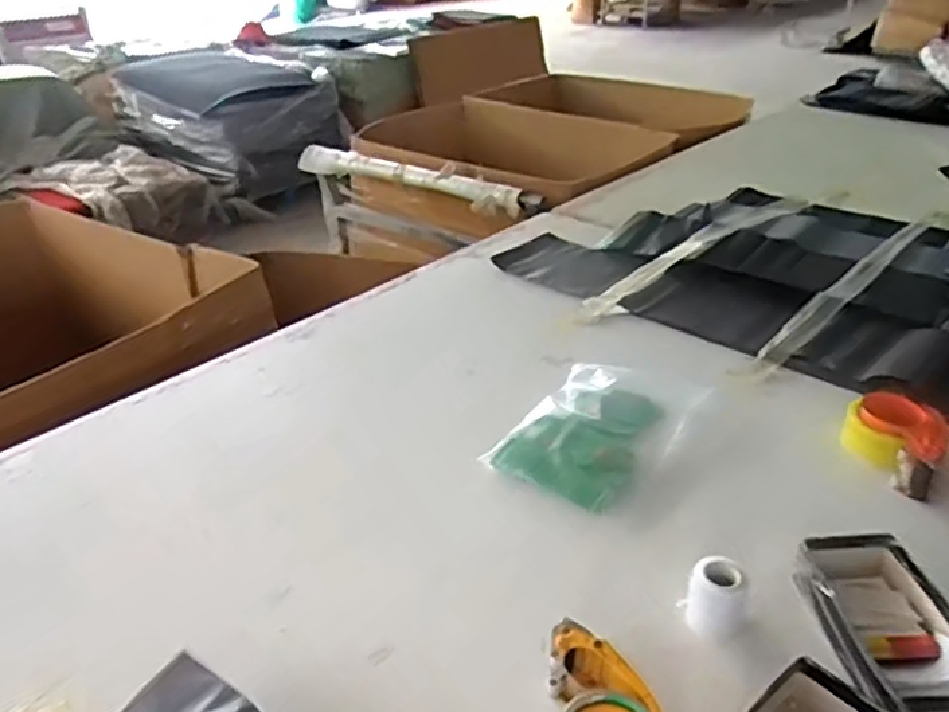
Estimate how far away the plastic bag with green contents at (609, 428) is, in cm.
105.8
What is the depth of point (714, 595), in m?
0.74
